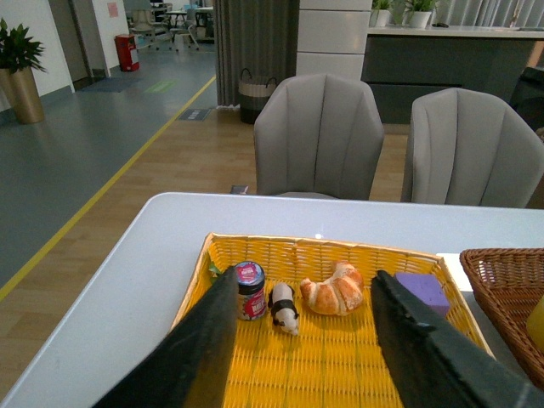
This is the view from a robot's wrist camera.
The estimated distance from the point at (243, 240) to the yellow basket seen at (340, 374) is two hundred forty-two millimetres.
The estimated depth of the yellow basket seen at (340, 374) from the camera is four hundred twenty-five millimetres.
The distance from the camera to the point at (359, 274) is five hundred eight millimetres.
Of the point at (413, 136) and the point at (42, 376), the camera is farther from the point at (413, 136).
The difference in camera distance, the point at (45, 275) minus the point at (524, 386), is one thousand five hundred one millimetres.
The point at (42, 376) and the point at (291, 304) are three hundred thirty-eight millimetres apart.
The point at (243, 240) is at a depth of five hundred fifty-three millimetres.
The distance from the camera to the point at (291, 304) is four hundred seventy-one millimetres.
